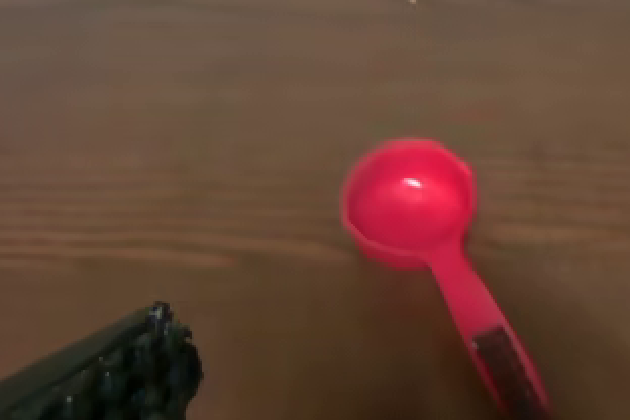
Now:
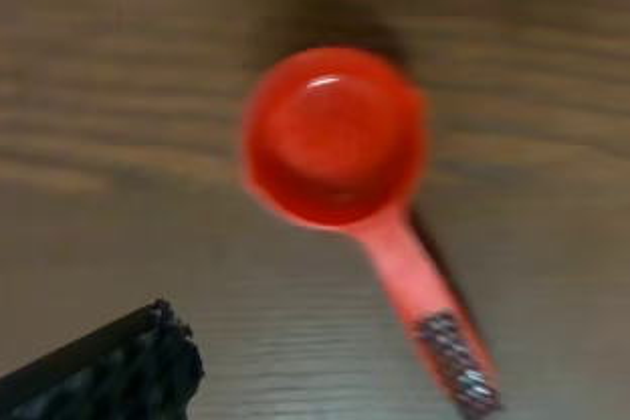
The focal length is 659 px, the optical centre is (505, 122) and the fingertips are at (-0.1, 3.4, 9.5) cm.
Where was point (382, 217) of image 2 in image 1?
[446, 248]
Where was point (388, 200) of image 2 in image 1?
[451, 236]
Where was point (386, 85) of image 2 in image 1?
[449, 166]
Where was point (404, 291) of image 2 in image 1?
[465, 307]
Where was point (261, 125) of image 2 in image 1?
[356, 189]
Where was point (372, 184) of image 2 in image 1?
[438, 226]
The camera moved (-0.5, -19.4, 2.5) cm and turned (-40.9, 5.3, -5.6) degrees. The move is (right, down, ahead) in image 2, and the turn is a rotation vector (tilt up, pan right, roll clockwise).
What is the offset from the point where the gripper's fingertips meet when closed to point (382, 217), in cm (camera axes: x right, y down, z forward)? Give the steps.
In image 1: (446, 248)
Lens distortion: small
Corrected for the turn = (446, 248) rotated by (40.9, -5.3, 5.6) degrees = (381, -273)
Disparity in y = -273 - 217 = -490 px
Pixels from centre = -273 - 122 = -395 px
Depth = (focal length * move down - pixels from centre * move ahead) / disparity = (659 * (-19.4) - (-395) * 2.5) / (-490) = (-12784.6 - (-987.5)) / (-490) = -11797.1 / (-490) = 24.1 cm
Right of the camera = (x - centre x) * depth / focal length = (382 - 505) * 24.1 / 659 = -4.5 cm
Down from the camera = (y - centre y) * depth / focal length = (217 - 122) * 24.1 / 659 = 3.5 cm
Offset = (right, down, depth) - fingertips = (-4.5, 3.5, 24.1) - (-0.1, 3.4, 9.5) = (-4.4, 0.1, 14.6) cm
Would the fingertips close on that exact spot? no
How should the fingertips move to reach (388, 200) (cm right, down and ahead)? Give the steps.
In image 1: (451, 236)
Lens distortion: small
Corrected for the turn = (451, 236) rotated by (40.9, -5.3, 5.6) degrees = (387, -288)
Disparity in y = -288 - 200 = -488 px
Pixels from centre = -288 - 122 = -410 px
Depth = (focal length * move down - pixels from centre * move ahead) / disparity = (659 * (-19.4) - (-410) * 2.5) / (-488) = (-12784.6 - (-1025)) / (-488) = -11759.6 / (-488) = 24.1 cm
Right of the camera = (x - centre x) * depth / focal length = (388 - 505) * 24.1 / 659 = -4.3 cm
Down from the camera = (y - centre y) * depth / focal length = (200 - 122) * 24.1 / 659 = 2.9 cm
Offset = (right, down, depth) - fingertips = (-4.3, 2.9, 24.1) - (-0.1, 3.4, 9.5) = (-4.2, -0.5, 14.6) cm
Would the fingertips close on that exact spot? no
